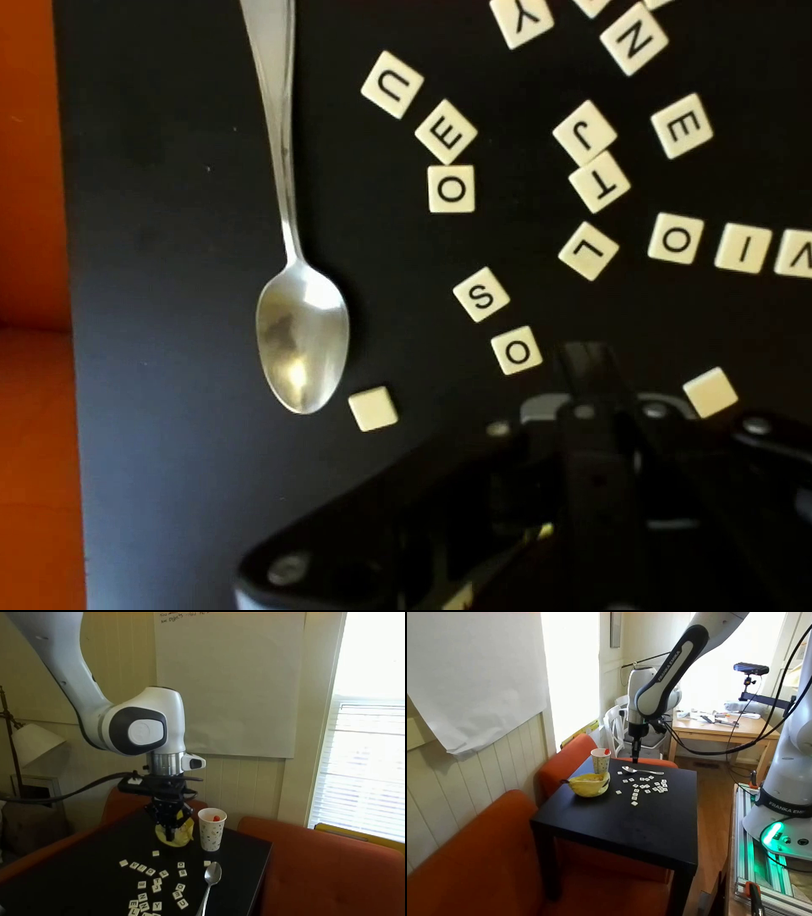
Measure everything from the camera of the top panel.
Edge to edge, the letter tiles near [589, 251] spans 20 millimetres.
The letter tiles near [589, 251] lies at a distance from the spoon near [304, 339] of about 129 millimetres.
